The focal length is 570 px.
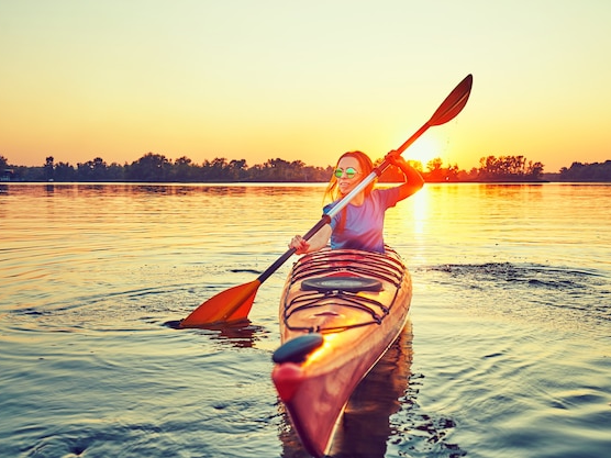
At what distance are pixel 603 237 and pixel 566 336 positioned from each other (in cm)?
1043

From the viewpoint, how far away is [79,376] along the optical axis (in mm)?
5018

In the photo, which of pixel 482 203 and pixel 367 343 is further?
pixel 482 203

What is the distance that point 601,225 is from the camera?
61.4ft

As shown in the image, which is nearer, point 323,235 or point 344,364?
point 344,364

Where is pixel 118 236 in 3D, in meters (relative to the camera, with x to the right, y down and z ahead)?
(-5.14, 0.21, 15.58)

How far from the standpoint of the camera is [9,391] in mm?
4648

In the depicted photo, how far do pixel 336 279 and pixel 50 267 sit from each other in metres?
7.18

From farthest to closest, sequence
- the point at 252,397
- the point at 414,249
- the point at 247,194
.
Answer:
the point at 247,194, the point at 414,249, the point at 252,397

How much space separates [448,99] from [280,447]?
20.9 feet

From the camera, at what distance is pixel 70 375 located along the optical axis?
505 centimetres

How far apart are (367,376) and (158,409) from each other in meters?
1.80

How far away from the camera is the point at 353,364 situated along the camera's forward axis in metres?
3.94

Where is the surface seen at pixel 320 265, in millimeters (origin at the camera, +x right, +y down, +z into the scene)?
(154, 380, 5993)

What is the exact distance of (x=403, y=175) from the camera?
7473mm

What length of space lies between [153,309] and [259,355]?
2387mm

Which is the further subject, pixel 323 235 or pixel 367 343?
pixel 323 235

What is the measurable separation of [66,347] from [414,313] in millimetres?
4112

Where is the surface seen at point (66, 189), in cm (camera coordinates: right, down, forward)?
(-3062, -507, 7262)

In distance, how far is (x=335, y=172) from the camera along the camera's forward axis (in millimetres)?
6862

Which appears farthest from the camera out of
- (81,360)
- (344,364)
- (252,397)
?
(81,360)

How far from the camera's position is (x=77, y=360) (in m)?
5.42

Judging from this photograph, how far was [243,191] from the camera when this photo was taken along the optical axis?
6417cm
